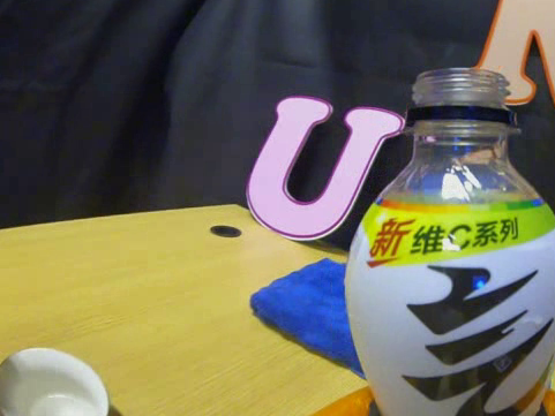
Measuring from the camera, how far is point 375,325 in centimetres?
8.7

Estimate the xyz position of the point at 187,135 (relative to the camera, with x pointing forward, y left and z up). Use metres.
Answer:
(0.896, 0.242, 0.196)

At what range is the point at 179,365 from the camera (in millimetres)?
316

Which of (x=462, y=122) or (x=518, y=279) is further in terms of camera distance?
(x=462, y=122)

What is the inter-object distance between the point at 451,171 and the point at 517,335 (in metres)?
0.051

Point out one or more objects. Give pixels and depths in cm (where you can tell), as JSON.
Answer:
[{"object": "cup", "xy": [52, 409]}, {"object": "bottle", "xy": [459, 315], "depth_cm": 7.1}]

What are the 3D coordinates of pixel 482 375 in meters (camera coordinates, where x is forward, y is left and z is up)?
(0.071, -0.046, -0.047)

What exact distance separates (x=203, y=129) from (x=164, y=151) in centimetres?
12.1

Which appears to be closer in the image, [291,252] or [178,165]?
[291,252]

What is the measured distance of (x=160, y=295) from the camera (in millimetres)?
445

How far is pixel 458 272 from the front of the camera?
0.237 feet

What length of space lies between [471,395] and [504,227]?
5.1 cm

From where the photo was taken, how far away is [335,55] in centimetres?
71.8

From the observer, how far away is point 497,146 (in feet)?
0.288

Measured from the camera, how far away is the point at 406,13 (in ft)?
1.926

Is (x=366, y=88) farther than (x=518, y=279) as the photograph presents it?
Yes

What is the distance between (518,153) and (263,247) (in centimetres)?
47.4

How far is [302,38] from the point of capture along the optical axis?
770 millimetres
